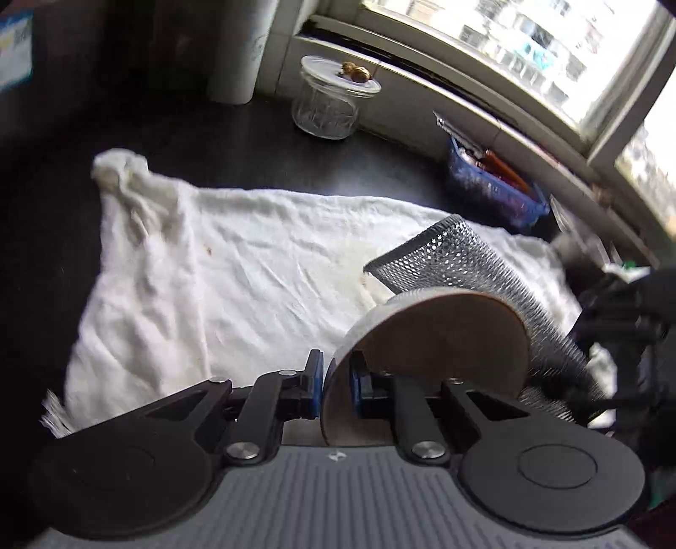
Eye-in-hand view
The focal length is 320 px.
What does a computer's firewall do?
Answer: It monitors network traffic and blocks connections that its rules don't allow.
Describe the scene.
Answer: A black gripper holds a pale round dish above a dark counter by a window. A rumpled white cloth is spread on the counter, with a shiny silvery textured piece of material behind the dish. A glass jar and a blue basket of utensils stand near the window, and buildings are visible outside.
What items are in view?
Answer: White cloth, glass jar, blue basket, round pale dish, silvery textured cloth, window
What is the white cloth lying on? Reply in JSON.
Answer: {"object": "white cloth", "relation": "on", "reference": "dark counter"}
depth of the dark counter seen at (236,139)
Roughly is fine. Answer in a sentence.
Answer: The dark counter seen at (236,139) appears at a camera distance of 307 mm.
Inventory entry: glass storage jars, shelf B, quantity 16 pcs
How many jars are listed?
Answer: The entry lists 16 pcs of glass storage jars.
